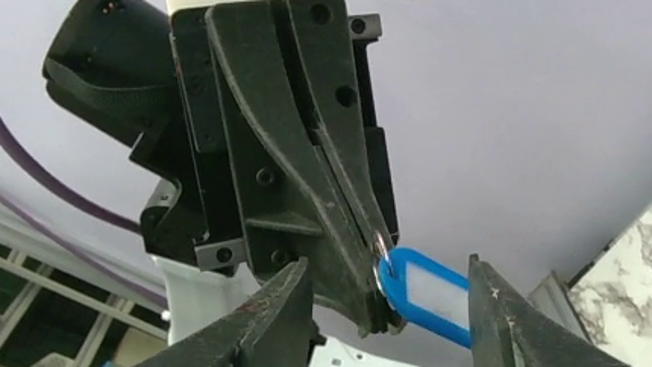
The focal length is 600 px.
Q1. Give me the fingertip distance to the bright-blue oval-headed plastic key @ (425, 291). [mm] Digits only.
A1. 10

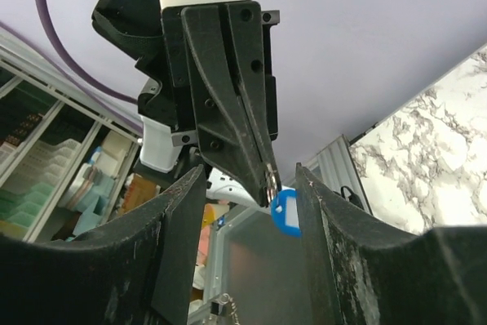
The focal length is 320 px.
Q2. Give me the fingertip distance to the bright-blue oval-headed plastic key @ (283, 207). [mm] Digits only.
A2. 24

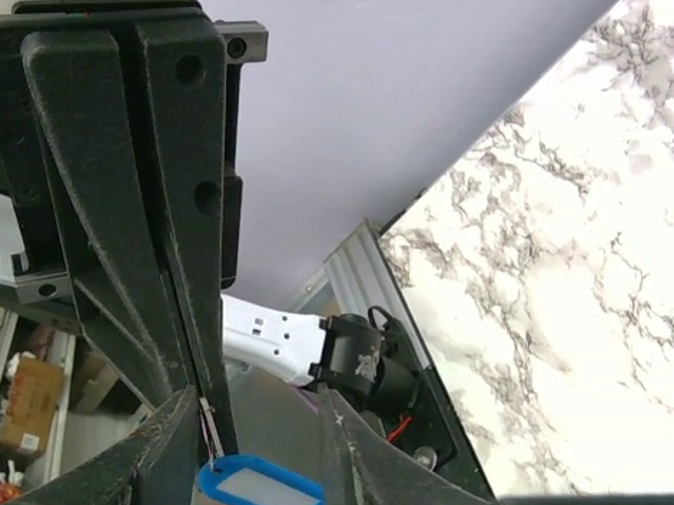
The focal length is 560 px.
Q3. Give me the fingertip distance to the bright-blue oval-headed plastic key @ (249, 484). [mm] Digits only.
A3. 24

